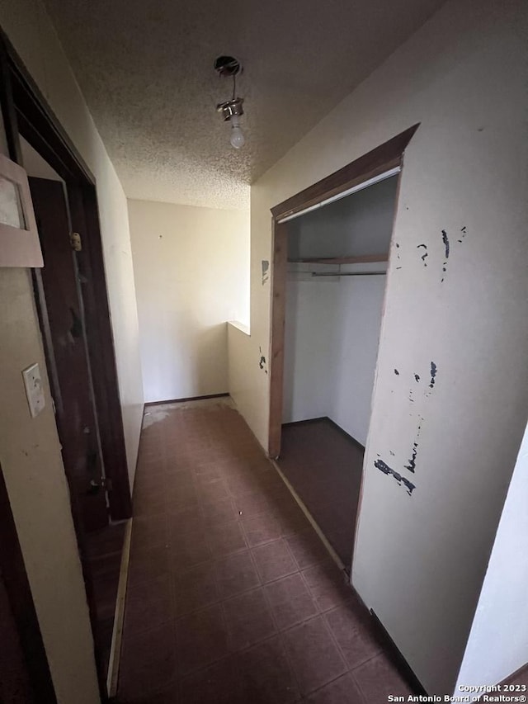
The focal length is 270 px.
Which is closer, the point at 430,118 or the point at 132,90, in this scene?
the point at 430,118

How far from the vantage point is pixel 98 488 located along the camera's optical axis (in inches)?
66.4

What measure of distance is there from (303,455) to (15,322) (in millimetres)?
2350

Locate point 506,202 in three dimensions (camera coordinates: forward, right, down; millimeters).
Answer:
(685, 611, -375)

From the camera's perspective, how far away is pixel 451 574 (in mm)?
891

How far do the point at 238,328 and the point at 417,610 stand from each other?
2538 mm

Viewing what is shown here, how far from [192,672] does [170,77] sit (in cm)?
238

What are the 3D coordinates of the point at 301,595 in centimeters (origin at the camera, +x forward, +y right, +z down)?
(138, 19, 123)

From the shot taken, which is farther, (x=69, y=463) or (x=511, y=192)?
(x=69, y=463)

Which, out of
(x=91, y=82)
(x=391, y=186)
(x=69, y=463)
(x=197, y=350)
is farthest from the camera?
(x=197, y=350)

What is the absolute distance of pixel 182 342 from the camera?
3.35 meters

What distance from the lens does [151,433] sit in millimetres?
2785

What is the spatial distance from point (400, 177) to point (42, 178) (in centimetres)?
157

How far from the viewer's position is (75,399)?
152 cm

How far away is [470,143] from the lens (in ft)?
2.45

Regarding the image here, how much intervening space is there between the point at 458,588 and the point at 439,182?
128 cm

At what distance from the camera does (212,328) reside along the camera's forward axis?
343 cm

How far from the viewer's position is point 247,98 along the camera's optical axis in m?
1.21

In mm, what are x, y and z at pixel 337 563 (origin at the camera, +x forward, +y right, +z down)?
(1534, 416, 1190)

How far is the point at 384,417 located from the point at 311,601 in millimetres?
1029

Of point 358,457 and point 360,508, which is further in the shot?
point 358,457

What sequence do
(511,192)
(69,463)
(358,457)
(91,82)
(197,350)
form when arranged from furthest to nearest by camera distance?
(197,350) → (358,457) → (91,82) → (69,463) → (511,192)

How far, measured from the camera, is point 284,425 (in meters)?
2.99
